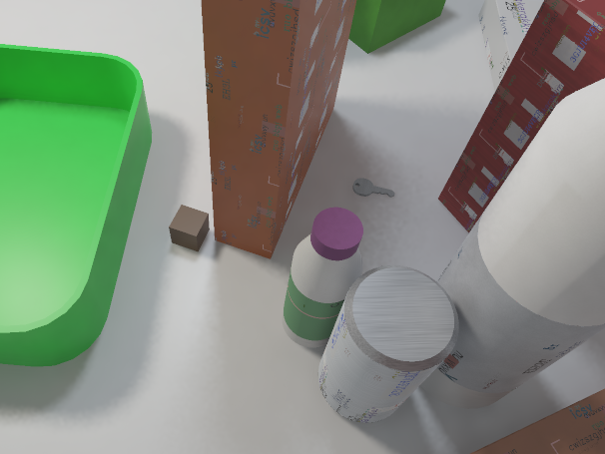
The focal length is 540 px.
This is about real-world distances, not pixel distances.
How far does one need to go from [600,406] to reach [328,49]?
1.026 ft

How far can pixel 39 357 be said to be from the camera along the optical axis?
14.68 inches

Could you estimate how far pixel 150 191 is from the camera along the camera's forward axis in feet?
1.594

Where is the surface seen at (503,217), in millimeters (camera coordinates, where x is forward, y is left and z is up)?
(274, -99, 5)

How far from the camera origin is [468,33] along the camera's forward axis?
66.1 cm

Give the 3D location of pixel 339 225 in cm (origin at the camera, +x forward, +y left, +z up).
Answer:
(32.3, -2.2, 0.1)

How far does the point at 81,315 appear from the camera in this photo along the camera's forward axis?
36.6cm

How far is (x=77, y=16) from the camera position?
24.00 inches

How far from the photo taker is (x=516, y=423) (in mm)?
406

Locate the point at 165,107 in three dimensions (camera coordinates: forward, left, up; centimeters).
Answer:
(54.5, 14.0, 12.2)

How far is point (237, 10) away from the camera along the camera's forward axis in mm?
273

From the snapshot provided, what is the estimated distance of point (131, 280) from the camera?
17.10 inches

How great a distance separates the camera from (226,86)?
0.316 meters

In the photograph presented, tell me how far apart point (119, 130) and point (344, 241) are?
30.4 cm
